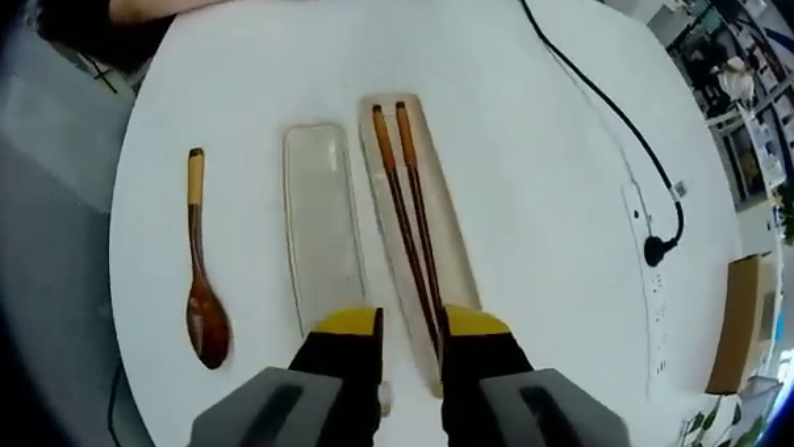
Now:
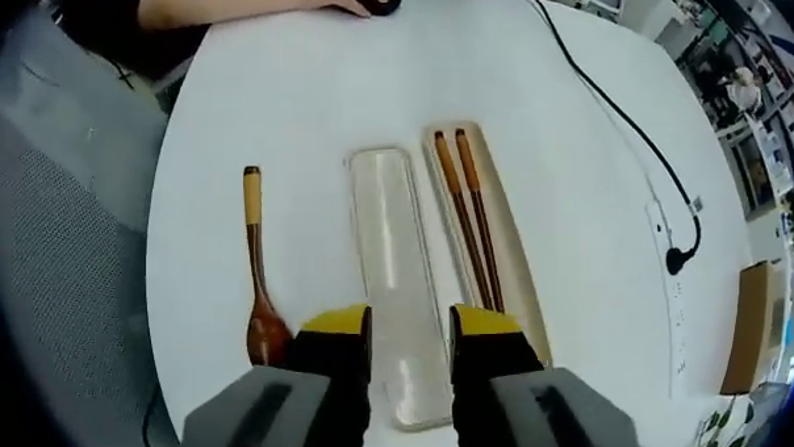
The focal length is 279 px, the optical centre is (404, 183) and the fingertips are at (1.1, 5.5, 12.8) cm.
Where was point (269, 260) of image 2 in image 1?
[206, 238]
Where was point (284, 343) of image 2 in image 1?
[217, 320]
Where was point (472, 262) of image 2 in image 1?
[404, 240]
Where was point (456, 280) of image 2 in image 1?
[387, 259]
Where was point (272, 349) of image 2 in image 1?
[207, 324]
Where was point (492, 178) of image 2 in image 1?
[430, 154]
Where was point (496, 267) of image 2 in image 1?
[431, 248]
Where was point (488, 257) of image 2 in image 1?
[423, 236]
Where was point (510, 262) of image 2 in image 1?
[450, 244]
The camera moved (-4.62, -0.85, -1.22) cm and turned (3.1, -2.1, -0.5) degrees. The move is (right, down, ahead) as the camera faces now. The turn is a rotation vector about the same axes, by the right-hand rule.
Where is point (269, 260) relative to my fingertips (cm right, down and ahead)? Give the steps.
In image 1: (206, 238)
Lens distortion: too large to triangulate
Estimated depth ≈ 19.7 cm
Right of the camera ≈ -10.8 cm
Down from the camera ≈ 6.2 cm
From the fingertips = (right, down, depth) - fingertips = (-10.8, 6.2, 19.7) - (1.1, 5.5, 12.8) = (-11.9, 0.7, 6.9) cm
Between the fingers? no
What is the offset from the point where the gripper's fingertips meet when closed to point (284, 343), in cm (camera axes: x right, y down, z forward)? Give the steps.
In image 1: (217, 320)
Lens distortion: too large to triangulate
Estimated depth ≈ 16.5 cm
Right of the camera ≈ -8.8 cm
Down from the camera ≈ 11.7 cm
From the fingertips = (right, down, depth) - fingertips = (-8.8, 11.7, 16.5) - (1.1, 5.5, 12.8) = (-9.9, 6.2, 3.7) cm
Between the fingers? no
